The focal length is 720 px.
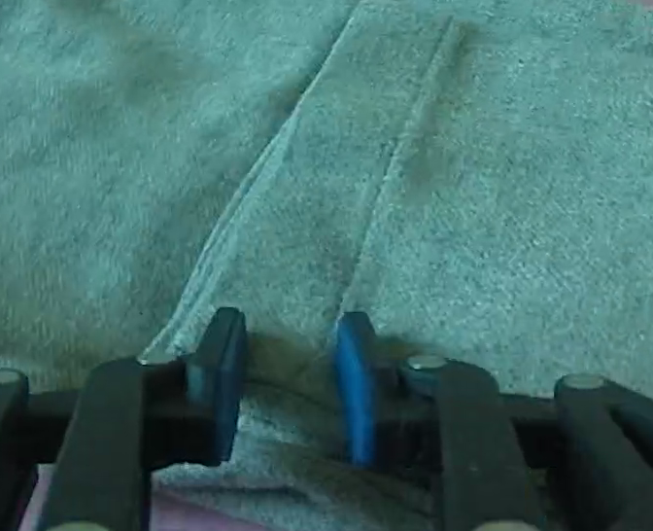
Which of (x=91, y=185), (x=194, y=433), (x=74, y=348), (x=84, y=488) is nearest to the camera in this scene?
(x=84, y=488)

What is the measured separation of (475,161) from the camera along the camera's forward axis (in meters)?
0.176

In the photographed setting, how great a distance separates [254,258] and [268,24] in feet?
0.330

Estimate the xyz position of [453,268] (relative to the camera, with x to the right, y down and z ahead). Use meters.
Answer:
(0.027, 0.001, 0.156)

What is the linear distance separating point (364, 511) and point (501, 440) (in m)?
0.054

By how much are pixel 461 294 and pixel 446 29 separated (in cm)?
9.5

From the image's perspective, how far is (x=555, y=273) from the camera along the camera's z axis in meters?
0.152

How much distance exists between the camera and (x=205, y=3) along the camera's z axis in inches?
9.51

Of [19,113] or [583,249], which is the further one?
[19,113]

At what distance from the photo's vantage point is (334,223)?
16.8 centimetres

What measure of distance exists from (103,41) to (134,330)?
118 mm

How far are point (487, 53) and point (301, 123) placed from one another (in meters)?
0.060

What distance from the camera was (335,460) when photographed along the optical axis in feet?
0.437

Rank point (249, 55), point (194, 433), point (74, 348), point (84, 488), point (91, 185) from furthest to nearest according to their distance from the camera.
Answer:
point (249, 55), point (91, 185), point (74, 348), point (194, 433), point (84, 488)

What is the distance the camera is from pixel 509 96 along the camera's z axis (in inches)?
7.47

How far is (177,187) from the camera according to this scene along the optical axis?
0.182 metres

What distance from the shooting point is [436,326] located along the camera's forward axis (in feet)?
0.485

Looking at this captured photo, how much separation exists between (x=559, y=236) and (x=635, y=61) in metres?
0.075

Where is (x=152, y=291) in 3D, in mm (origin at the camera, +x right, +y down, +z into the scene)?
(-40, 6, 164)

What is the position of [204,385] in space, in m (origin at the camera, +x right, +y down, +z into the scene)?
(-0.017, 0.018, 0.104)

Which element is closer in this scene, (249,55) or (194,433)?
(194,433)

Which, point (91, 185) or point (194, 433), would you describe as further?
point (91, 185)

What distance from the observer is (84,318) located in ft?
0.523
